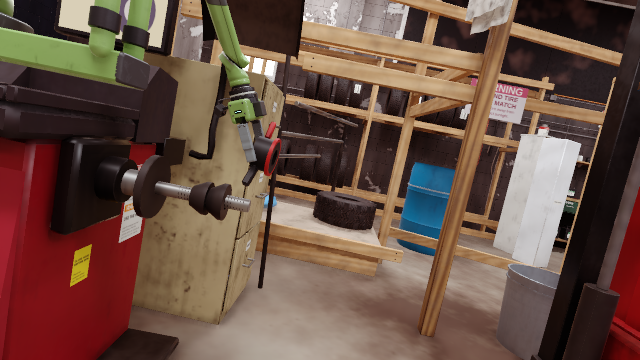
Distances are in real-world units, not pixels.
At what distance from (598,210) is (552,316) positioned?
0.40 m

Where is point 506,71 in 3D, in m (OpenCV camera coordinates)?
(3.116, -1.813, 5.808)

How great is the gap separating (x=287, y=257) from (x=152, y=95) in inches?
69.93

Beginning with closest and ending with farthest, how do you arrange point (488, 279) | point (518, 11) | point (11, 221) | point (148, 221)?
1. point (11, 221)
2. point (148, 221)
3. point (488, 279)
4. point (518, 11)

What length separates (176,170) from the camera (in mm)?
1509

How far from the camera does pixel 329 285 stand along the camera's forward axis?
2274mm

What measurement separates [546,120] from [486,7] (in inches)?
206.79

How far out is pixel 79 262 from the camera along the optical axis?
3.132ft

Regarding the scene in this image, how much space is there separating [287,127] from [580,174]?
5.08 metres

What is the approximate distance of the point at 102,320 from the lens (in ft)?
3.75

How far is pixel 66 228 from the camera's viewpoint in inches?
31.78

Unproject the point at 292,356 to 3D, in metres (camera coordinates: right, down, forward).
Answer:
(-0.114, 0.734, 1.445)

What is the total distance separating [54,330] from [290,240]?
1.78 m

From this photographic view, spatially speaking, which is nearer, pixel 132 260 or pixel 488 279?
pixel 132 260

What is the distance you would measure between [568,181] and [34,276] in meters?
4.83

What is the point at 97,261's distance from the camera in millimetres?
1042

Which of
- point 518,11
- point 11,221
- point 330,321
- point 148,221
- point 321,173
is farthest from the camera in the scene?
point 518,11

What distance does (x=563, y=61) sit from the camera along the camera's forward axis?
5743mm

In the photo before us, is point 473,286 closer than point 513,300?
No

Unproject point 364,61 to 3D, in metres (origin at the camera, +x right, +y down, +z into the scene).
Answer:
(0.646, -1.720, 5.047)

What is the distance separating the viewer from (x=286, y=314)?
5.845 feet

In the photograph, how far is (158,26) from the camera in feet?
4.00

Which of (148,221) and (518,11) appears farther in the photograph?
(518,11)
